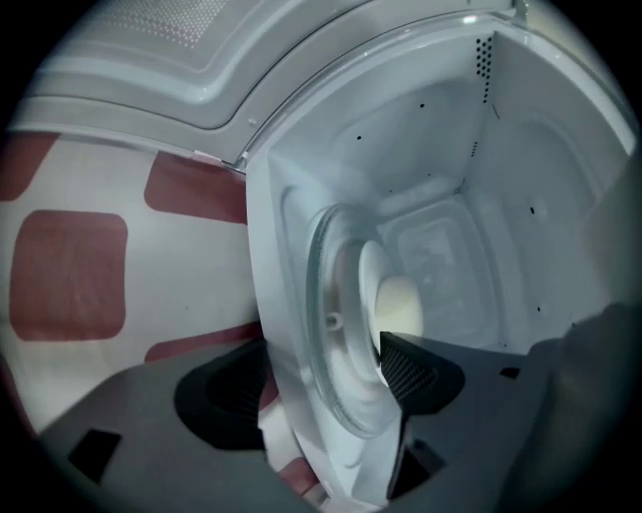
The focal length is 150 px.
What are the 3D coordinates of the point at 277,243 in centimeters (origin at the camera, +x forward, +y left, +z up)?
(8.1, 2.5, 0.9)

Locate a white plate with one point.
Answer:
[371,292]

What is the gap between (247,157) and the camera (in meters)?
0.097

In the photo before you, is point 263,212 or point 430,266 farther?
point 430,266

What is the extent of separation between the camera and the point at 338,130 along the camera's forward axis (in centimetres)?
8.8

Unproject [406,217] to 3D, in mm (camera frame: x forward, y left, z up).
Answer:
(262, -159, 81)

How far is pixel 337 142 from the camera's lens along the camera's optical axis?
4.03 inches

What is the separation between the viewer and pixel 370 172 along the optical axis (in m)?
0.164

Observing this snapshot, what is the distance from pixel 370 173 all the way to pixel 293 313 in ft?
0.579

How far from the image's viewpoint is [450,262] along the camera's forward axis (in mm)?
227

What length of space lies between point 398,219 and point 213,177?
0.954ft

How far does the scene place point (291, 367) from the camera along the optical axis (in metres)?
0.074

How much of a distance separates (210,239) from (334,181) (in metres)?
0.129

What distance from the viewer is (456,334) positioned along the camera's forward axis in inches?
8.44

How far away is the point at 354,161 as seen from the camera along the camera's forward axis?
0.137 meters

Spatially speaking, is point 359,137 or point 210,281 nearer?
point 210,281

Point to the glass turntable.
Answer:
[335, 332]

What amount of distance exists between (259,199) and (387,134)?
0.125 m

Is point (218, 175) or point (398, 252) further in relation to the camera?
point (398, 252)
